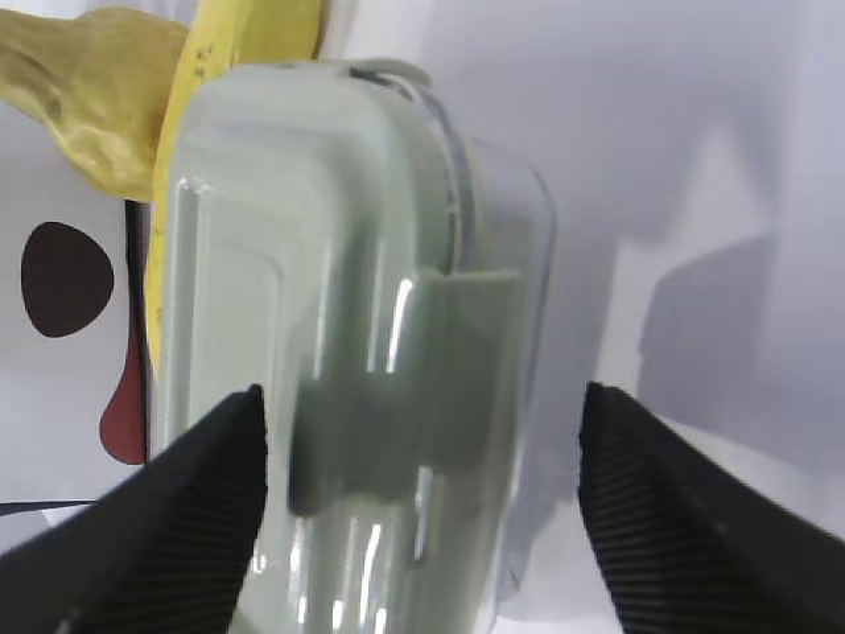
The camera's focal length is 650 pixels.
Question: Do we move right or left to line up with the pear located at 79,99?
Answer: left

Question: Tell me the horizontal and vertical moves to align the end effector with the box located at 358,332. (in cm) Write numbers in words.
Answer: one centimetre left / two centimetres up

Question: Are the gripper and the banana located at 252,40 aligned to within 3 centimetres?
Answer: no

